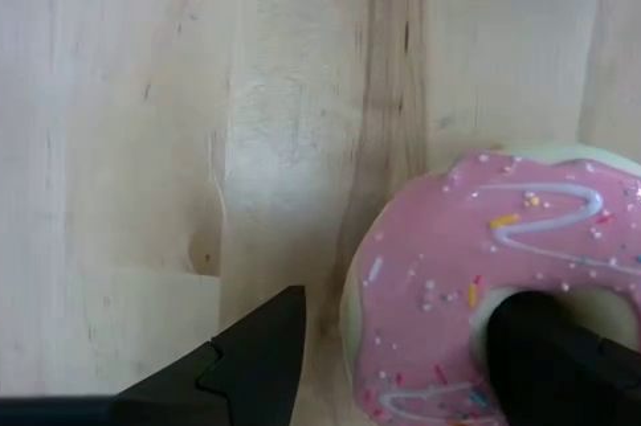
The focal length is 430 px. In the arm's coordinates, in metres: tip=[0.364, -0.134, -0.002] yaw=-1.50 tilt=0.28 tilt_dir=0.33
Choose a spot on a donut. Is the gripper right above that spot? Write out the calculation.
Donut: at (555, 220)
Going straight down, the gripper lands at: (402, 307)
Error right in the picture ≈ 0.029 m
Error up in the picture ≈ 0.023 m
Picture right, in the arm's axes = (cos(yaw), sin(yaw)) = (cos(-1.50), sin(-1.50)) = (0.071, -0.997)
Picture up, in the arm's axes = (-sin(yaw), cos(yaw)) = (0.997, 0.071)
Move = error right * picture right + error up * picture up = 0.029 * (0.071, -0.997) + 0.023 * (0.997, 0.071) = (0.025, -0.027) m
New position = tip + move = (0.364, -0.134) + (0.025, -0.027) = (0.389, -0.161) m
Length of the move = sqrt(0.025^2 + (-0.027)^2) = 0.037 m
Lined up (within 0.02 m)? 0.037 >= 0.02, so no
